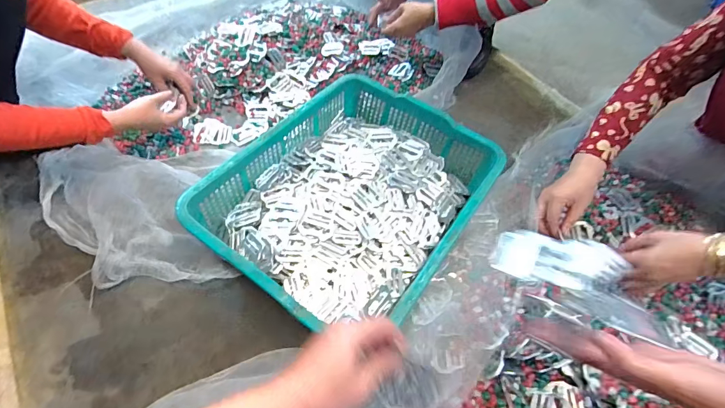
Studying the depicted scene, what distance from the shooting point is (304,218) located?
621 millimetres

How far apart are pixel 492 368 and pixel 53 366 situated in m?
0.612

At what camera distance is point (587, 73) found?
1322 mm

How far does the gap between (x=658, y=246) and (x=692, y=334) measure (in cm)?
19.2

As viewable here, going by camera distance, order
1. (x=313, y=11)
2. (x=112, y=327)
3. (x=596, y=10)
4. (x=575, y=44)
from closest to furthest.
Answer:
(x=112, y=327) → (x=313, y=11) → (x=575, y=44) → (x=596, y=10)

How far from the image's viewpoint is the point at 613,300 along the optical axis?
1.217 feet

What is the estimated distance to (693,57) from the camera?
674 mm

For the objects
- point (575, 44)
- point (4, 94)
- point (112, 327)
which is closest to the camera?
point (112, 327)

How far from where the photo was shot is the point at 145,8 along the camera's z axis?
106.8 centimetres

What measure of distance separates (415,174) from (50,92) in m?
0.862

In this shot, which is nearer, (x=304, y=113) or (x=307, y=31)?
(x=304, y=113)

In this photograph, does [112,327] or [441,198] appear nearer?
[112,327]

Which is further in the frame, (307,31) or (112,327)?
(307,31)

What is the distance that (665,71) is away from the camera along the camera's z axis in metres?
0.698

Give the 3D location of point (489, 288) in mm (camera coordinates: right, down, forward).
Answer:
(202, 135, 604)

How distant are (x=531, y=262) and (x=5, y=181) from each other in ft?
3.041

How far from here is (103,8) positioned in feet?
3.412

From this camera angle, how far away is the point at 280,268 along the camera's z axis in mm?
578

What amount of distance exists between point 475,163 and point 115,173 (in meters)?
0.659

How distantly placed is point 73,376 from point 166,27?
3.039ft

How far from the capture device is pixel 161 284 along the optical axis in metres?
0.608

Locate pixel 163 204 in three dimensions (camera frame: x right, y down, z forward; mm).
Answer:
(-338, 0, 625)

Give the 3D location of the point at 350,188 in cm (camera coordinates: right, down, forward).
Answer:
(-2.1, -2.7, 66.8)
